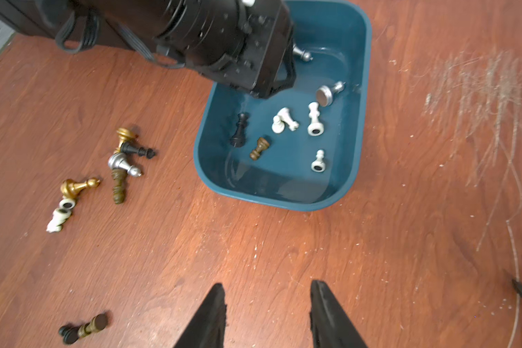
Estimate the distance between the camera and the white pawn at pixel <315, 129>. (in centimeters) Answer in JSON.
Answer: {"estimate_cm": 29.1}
Where along the depth axis is the black pawn at pixel <237, 141>, counting from the camera, in centimeters? Answer in JSON.
Answer: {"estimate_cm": 29.7}
Determine the left-right offset of the brass pawn at pixel <71, 188> from the fingertips. (in centimeters) Answer in JSON. Use signs: + is left.
Answer: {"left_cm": 26.8}
Is the black pawn at pixel <237, 141> to the gripper's left or to its right? Answer in JSON.
Answer: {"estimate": "left"}
Along the approach direction, how far must the gripper still advance to reach the brass pawn at pixel <71, 188>, in centimeters? Answer in JSON.
Answer: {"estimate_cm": 19.6}
